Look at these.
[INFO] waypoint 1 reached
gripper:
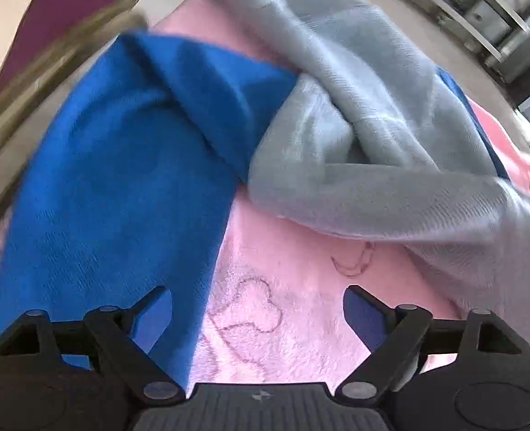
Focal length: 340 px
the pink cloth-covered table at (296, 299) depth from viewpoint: 20.4 cm
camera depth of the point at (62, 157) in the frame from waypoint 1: 17.3 cm
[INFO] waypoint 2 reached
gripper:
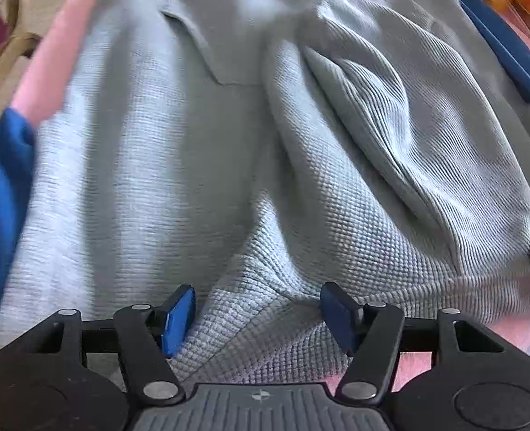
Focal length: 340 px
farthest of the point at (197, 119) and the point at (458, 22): the point at (458, 22)
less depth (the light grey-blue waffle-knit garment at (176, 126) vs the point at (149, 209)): the point at (149, 209)
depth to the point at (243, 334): 13.5 cm
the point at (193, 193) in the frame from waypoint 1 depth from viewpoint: 20.1 cm
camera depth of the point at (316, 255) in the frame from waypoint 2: 16.7 cm
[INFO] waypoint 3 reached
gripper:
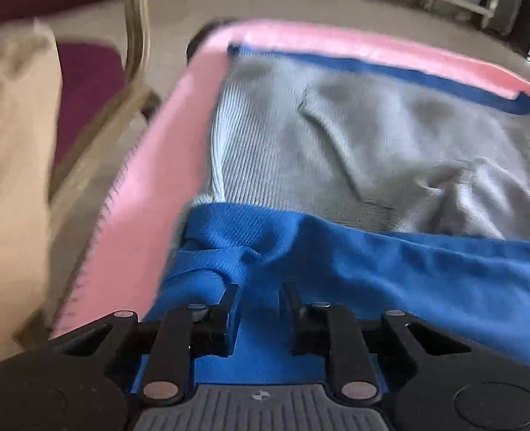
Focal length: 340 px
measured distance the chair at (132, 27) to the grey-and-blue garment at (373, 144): 31.2 cm
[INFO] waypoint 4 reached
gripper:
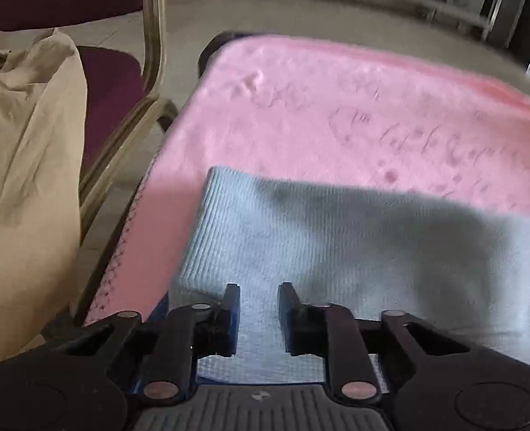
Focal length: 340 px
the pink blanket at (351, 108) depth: 37.7 cm
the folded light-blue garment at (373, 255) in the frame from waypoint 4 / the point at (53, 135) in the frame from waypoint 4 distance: 24.7 cm
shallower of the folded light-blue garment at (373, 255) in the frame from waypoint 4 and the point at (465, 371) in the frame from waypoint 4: the point at (465, 371) in the frame from waypoint 4
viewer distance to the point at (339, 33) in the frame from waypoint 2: 21.4 cm
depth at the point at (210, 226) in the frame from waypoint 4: 20.3 cm
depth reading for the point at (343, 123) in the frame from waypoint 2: 20.0 cm
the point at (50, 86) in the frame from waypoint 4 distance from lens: 23.1 cm
